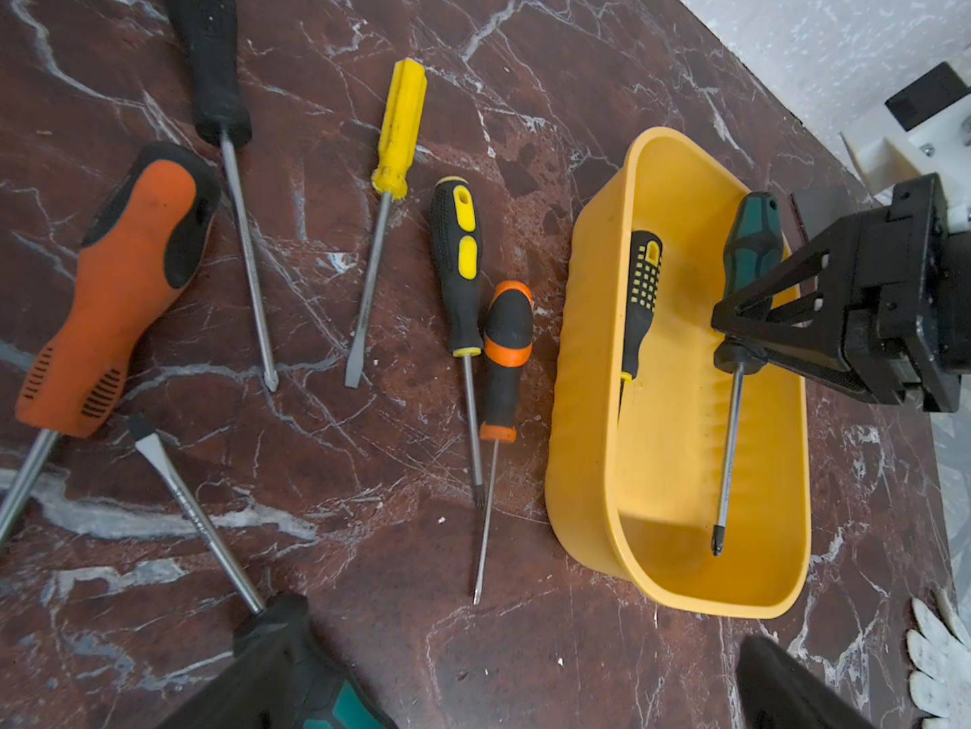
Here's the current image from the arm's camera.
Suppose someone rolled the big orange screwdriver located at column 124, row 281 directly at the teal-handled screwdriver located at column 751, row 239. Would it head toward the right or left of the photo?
right
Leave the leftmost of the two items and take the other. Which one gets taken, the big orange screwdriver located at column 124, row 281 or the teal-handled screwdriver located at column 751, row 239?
the teal-handled screwdriver
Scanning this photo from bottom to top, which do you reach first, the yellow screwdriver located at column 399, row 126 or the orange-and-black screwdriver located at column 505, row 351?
the orange-and-black screwdriver
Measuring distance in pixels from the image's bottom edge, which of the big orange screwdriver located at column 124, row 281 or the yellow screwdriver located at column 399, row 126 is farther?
the yellow screwdriver
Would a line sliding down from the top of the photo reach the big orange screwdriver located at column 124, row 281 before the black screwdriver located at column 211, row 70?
no
